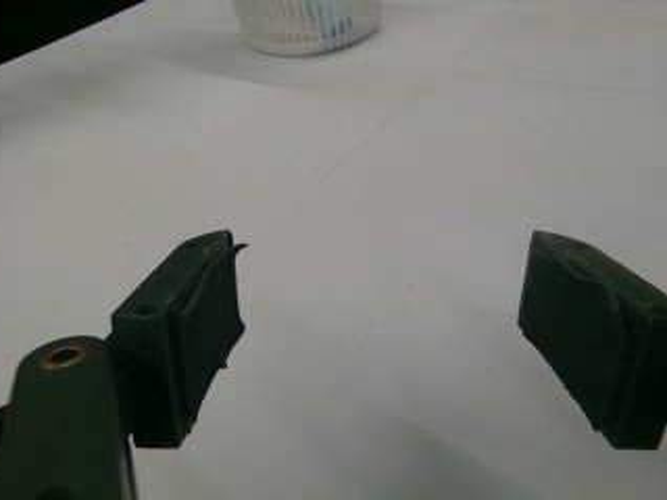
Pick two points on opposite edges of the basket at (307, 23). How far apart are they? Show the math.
True span ~ 11.6 cm
Edges: (240, 28), (378, 28)
Span in the image = 378 - 240 = 138 px
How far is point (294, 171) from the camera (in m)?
0.24
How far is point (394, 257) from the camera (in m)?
0.19
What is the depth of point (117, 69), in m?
0.43
